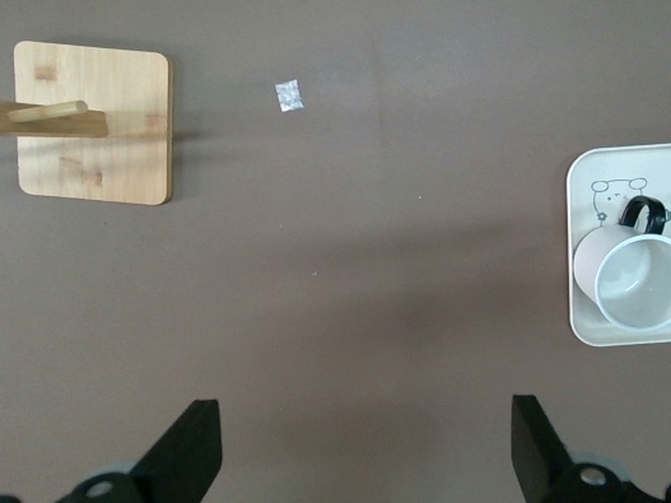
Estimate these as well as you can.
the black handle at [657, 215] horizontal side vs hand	Right
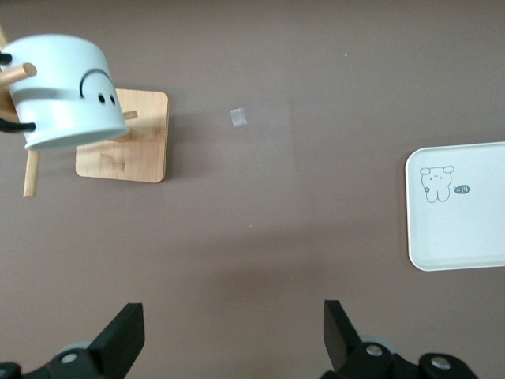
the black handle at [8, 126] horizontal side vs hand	Left
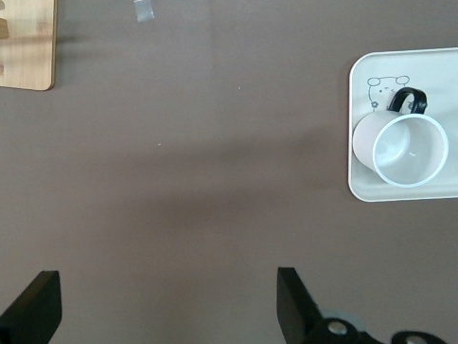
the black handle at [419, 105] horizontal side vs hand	Right
